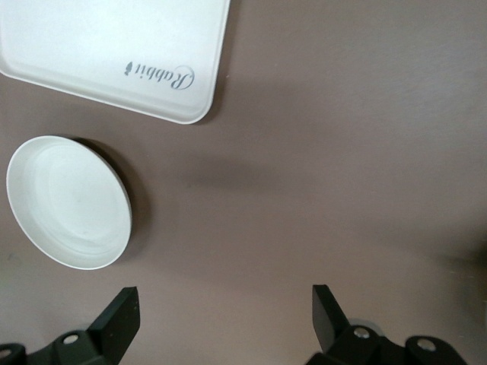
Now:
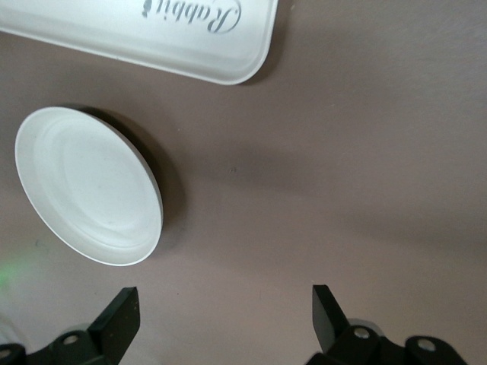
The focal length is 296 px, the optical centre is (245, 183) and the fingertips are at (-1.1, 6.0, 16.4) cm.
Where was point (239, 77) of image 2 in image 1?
[193, 119]
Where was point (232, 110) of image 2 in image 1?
[188, 142]
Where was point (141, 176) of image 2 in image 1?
[115, 191]
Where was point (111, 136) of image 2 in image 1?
[92, 159]
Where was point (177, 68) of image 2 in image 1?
[148, 111]
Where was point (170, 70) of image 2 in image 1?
[143, 112]
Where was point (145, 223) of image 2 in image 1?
[116, 232]
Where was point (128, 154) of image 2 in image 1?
[105, 173]
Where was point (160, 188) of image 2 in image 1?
[130, 200]
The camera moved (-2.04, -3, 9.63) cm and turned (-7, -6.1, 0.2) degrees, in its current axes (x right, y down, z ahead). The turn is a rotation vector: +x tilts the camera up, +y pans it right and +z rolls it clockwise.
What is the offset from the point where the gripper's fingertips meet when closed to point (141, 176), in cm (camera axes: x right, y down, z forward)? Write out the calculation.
Match in image 1: (115, 191)
Lens distortion: small
With the camera's turn undone = (115, 191) rotated by (7, 6.1, -0.2) degrees = (151, 156)
Disparity in y = 156 - 176 = -20 px
Pixels from centre = 156 - 183 = -27 px
Depth = (focal length · move down - pixels from centre · move ahead) / disparity = (296 · (-3) - (-27) · 9.63) / (-20) = (-888 - (-260.01)) / (-20) = -627.99 / (-20) = 31.4 cm
Right of the camera = (x - centre x) · depth / focal length = (141 - 245) · 31.4 / 296 = -11.0 cm
Down from the camera = (y - centre y) · depth / focal length = (176 - 183) · 31.4 / 296 = -0.7 cm
Offset = (right, down, depth) - fingertips = (-11.0, -0.7, 31.4) - (-1.1, 6.0, 16.4) = (-9.9, -6.7, 15.0) cm
Would the fingertips close on that exact spot? no
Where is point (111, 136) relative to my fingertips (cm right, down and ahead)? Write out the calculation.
Match in image 1: (92, 159)
Lens distortion: small
With the camera's turn undone = (92, 159) rotated by (7, 6.1, -0.2) degrees = (128, 125)
Disparity in x = 128 - 111 = 17 px
Pixels from centre = 128 - 245 = -117 px
Depth = (focal length · move right - pixels from centre · move ahead) / disparity = (296 · (-2.04) - (-117) · 9.63) / 17 = (-603.84 - (-1126.71)) / 17 = 522.87 / 17 = 30.8 cm
Right of the camera = (x - centre x) · depth / focal length = (111 - 245) · 30.8 / 296 = -13.9 cm
Down from the camera = (y - centre y) · depth / focal length = (136 - 183) · 30.8 / 296 = -4.9 cm
Offset = (right, down, depth) - fingertips = (-13.9, -4.9, 30.8) - (-1.1, 6.0, 16.4) = (-12.8, -10.9, 14.4) cm
Would the fingertips close on that exact spot? no
